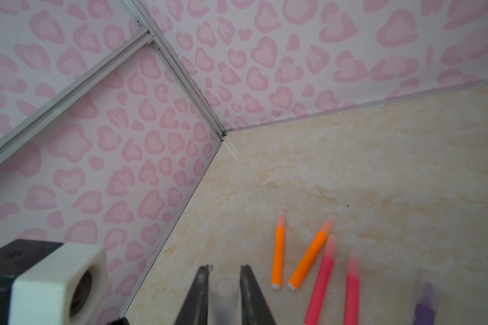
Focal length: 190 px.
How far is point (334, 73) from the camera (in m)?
0.471
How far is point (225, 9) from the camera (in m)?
0.479
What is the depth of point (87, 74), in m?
0.465
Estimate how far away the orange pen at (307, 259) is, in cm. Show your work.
Actual span ~ 13.7 cm
Edges: (291, 289), (333, 215)
Span in the image = sqrt((333 - 291)**2 + (289 - 215)**2) = 85 px
Depth = focal length * actual span / span in the image = 190 * 13.7 / 85 = 30.6 cm
